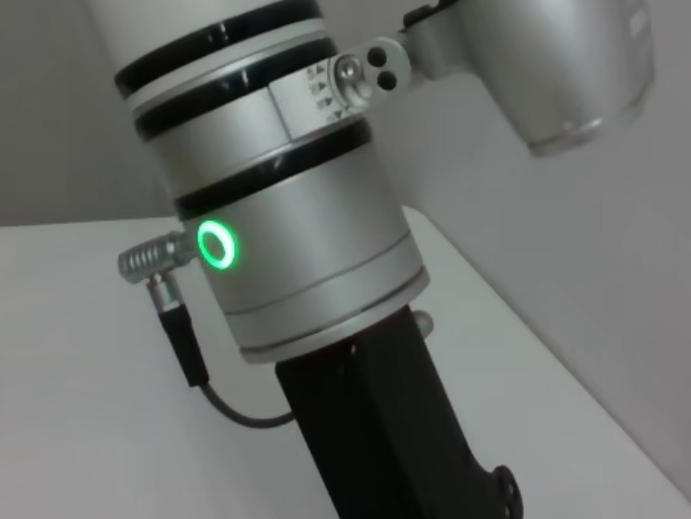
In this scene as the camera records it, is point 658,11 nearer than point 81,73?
Yes

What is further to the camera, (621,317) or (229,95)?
(621,317)

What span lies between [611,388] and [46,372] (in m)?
0.405

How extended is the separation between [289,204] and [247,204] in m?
0.012

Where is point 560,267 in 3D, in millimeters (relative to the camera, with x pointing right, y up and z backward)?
(172, -6, -732)

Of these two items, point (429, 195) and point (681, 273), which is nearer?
point (681, 273)

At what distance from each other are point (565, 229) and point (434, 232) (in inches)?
7.63

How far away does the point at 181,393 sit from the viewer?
625 millimetres

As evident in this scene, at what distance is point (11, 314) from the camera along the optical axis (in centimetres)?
65.7

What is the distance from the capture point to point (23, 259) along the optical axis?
714 millimetres

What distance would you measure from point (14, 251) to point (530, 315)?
1.370ft

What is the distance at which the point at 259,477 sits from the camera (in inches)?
22.78

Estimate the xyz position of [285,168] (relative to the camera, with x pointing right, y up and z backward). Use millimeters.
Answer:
(-16, 25, -251)

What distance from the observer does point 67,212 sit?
3.908ft

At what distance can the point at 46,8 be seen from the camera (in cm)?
101.2

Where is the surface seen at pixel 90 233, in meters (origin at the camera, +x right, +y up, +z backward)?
(-0.211, 0.022, -0.770)

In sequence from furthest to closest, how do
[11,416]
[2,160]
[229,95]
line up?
[2,160]
[11,416]
[229,95]

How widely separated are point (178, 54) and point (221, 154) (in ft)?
0.094

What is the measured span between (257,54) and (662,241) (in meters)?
0.456

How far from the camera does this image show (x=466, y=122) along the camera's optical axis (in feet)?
2.681

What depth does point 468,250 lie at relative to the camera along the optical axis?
85.1 cm

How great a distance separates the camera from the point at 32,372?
61.4cm

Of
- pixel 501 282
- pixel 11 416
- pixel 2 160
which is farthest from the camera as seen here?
pixel 2 160
